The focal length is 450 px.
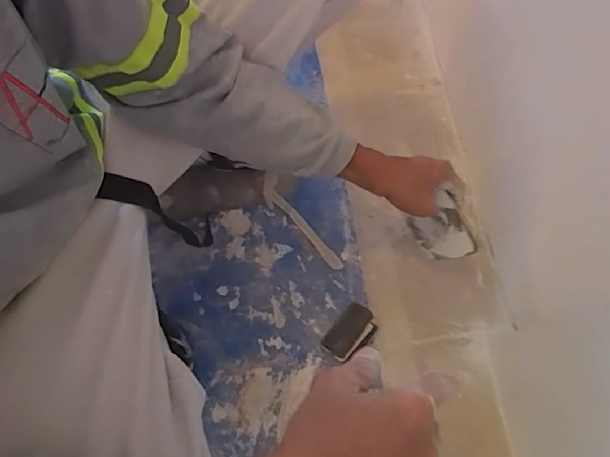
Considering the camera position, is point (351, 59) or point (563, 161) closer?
point (563, 161)

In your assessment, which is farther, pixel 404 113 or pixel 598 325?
pixel 404 113

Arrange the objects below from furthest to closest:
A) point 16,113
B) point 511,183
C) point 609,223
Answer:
1. point 511,183
2. point 609,223
3. point 16,113

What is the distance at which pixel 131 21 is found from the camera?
30.8 centimetres

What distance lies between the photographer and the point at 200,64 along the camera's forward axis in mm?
382

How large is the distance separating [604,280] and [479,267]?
155 millimetres

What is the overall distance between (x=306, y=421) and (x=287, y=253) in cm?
45.5

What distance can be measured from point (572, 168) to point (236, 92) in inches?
18.31

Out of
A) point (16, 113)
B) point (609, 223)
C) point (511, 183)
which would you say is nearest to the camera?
point (16, 113)

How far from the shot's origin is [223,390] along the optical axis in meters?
0.63

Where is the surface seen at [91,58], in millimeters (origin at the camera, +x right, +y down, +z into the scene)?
(-155, -123, 326)

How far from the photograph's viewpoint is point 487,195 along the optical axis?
680mm

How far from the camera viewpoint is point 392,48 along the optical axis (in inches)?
31.74

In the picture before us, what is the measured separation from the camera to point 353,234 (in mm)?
695

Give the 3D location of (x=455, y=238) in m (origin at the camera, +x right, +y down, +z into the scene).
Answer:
(0.201, 0.014, 0.599)

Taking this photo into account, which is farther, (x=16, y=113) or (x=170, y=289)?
(x=170, y=289)

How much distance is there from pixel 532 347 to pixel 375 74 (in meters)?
0.51

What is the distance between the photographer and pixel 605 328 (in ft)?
1.96

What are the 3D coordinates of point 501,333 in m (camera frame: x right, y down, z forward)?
(0.277, 0.148, 0.633)

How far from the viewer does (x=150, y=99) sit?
0.38m

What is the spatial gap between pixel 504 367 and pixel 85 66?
2.024 feet

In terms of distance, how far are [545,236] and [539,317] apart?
0.372 feet

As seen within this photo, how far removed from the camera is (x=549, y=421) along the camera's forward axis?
60.5 centimetres
